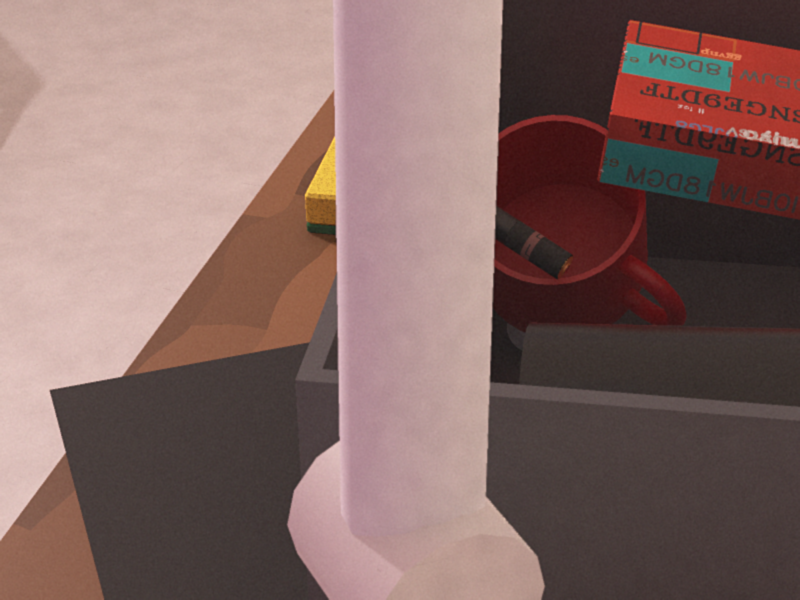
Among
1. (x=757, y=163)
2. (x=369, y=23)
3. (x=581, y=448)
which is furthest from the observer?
(x=757, y=163)

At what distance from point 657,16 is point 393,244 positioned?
0.52 meters

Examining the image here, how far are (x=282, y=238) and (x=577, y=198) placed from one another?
206 mm

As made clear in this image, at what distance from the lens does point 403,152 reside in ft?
1.76

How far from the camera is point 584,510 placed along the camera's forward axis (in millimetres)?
723

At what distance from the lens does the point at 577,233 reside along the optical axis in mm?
1020

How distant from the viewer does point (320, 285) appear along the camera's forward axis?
43.29 inches

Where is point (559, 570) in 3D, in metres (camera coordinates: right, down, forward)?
(0.062, 0.105, 0.741)

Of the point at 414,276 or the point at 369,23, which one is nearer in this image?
the point at 369,23

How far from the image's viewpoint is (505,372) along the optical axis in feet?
3.32

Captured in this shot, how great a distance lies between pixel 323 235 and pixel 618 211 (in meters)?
0.21

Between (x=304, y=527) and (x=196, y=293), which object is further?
(x=196, y=293)

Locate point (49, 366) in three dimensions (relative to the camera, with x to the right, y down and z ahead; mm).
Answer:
(-448, 85, 2429)

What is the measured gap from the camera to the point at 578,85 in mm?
1061

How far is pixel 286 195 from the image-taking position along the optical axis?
119.2 cm

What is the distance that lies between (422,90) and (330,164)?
2.111 feet

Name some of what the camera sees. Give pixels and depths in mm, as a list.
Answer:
- battery (531, 244): 923 mm

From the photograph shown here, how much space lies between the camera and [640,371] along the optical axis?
0.77m
